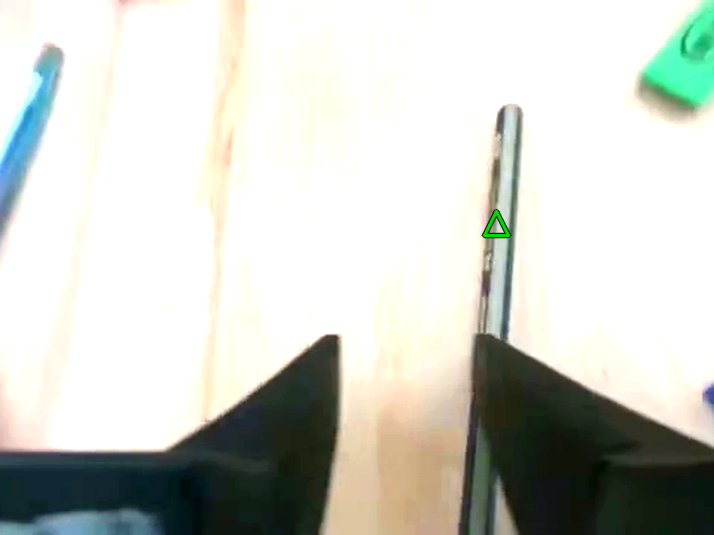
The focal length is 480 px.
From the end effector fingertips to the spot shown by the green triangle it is 5.0 cm.
